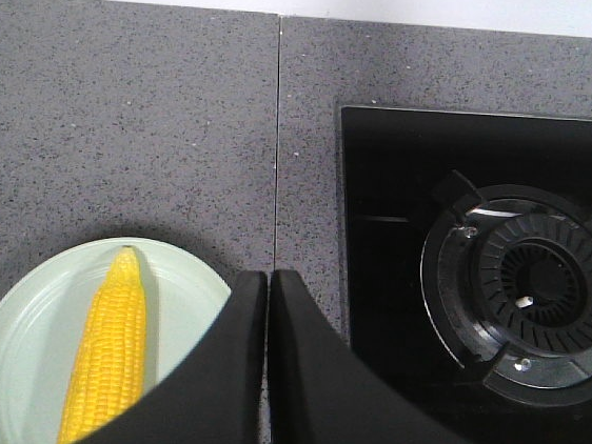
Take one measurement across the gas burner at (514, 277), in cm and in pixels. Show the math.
Real size ≈ 17.3 cm
Endpoints: (514, 185), (514, 400)
Size in pixels = 400 - 185 = 215 px
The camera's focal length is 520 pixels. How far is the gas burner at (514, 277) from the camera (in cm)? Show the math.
Depth = focal length · real size / size in pixels = 520 · 17.3 / 215 = 41.8 cm
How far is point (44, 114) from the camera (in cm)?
45.8
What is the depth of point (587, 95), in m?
0.52
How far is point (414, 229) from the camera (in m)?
0.44
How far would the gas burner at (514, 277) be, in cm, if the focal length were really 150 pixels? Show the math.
Depth = focal length · real size / size in pixels = 150 · 17.3 / 215 = 12.1 cm
